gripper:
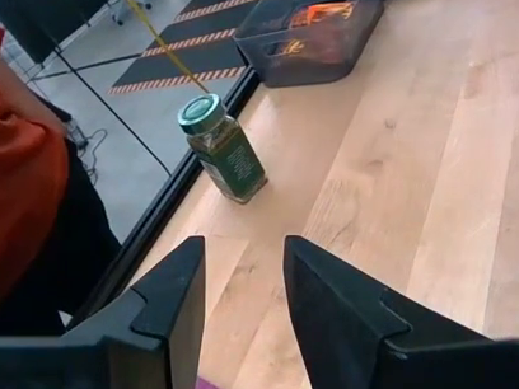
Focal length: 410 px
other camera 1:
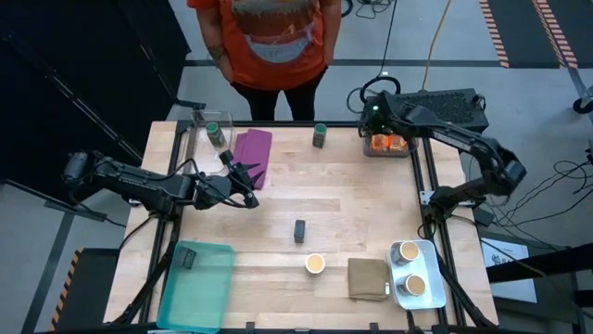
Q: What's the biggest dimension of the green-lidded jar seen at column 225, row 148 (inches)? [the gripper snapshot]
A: 4.5 inches
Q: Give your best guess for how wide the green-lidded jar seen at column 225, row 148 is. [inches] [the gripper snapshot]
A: 1.9 inches
